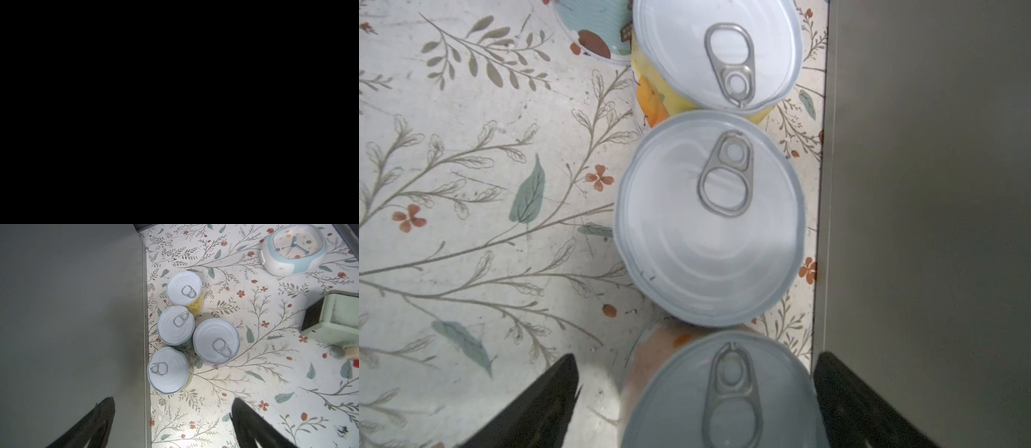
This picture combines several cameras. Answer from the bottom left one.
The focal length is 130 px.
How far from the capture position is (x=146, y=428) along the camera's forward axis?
0.245 meters

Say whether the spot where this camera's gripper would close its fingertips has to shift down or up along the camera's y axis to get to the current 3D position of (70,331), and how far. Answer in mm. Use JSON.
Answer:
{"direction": "up", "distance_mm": 52}

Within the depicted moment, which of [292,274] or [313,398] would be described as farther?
[292,274]

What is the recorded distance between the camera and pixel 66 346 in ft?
0.420

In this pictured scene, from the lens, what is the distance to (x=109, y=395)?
175 mm

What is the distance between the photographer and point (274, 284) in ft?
0.880

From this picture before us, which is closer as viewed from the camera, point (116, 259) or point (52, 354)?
point (52, 354)

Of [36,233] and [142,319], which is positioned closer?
[36,233]

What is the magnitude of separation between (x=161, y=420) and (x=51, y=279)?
26.8 centimetres

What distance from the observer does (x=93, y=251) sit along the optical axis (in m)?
0.186

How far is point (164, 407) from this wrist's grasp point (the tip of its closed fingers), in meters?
0.189

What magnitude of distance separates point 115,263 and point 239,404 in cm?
27.6

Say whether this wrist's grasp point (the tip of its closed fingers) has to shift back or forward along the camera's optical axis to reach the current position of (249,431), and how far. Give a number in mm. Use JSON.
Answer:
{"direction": "back", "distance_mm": 18}

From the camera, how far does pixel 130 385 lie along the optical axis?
0.730 ft

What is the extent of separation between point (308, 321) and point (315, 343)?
42 mm

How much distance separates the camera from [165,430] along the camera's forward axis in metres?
0.245

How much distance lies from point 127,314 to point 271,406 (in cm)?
29.9

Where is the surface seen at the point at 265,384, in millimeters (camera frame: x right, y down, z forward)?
(164, 85, 223)

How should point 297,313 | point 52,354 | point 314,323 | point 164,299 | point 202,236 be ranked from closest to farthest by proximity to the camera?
point 52,354 < point 314,323 < point 297,313 < point 164,299 < point 202,236

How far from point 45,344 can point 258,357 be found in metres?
0.304

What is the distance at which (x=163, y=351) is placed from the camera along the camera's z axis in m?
0.229

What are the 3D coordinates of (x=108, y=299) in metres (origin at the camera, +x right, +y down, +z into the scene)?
(-0.104, -0.051, 0.202)

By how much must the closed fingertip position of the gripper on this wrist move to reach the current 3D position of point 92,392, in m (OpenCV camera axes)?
(-0.095, 0.016, 0.054)

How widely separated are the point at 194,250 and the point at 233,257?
0.108 m

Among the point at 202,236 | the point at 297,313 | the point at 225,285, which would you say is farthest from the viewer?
the point at 202,236

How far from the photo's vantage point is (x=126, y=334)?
0.236 m

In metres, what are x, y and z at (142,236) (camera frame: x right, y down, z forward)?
(-0.106, -0.318, 0.440)
